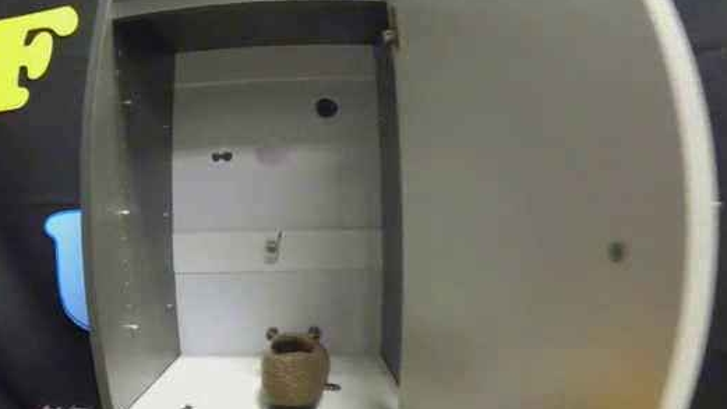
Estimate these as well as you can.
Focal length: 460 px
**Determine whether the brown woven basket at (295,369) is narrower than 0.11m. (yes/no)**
Yes

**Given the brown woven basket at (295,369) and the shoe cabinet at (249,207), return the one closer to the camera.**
The brown woven basket

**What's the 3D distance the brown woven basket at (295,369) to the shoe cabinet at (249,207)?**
About 34.1cm

